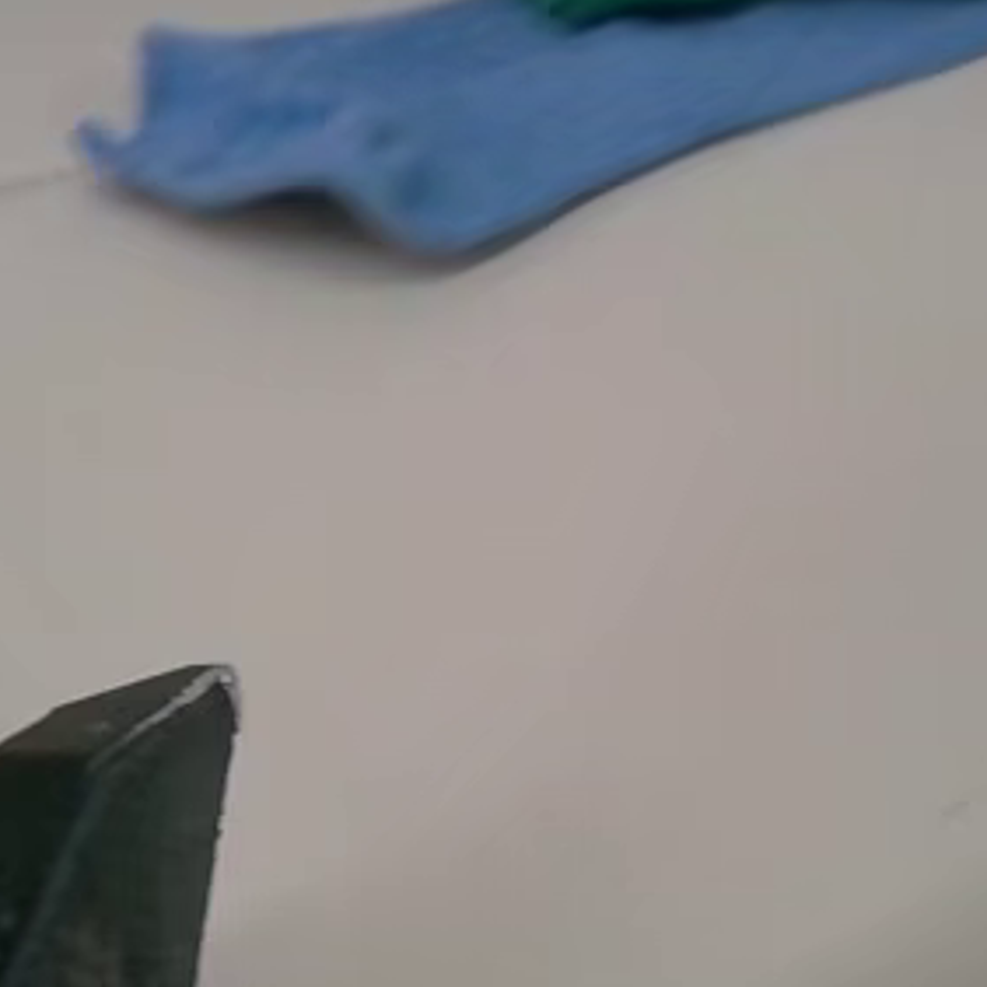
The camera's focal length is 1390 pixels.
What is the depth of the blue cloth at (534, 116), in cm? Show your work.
Actual size ≈ 17.8 cm
Endpoints: (95, 164), (927, 75)
Size in pixels = √((927 - 95)² + (164 - 75)²) = 837 px
Distance from the camera = focal length × actual size / size in pixels = 1390 × 17.8 / 837 = 29.6 cm
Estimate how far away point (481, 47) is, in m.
0.305
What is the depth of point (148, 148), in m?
0.266
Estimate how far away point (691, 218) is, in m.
0.263
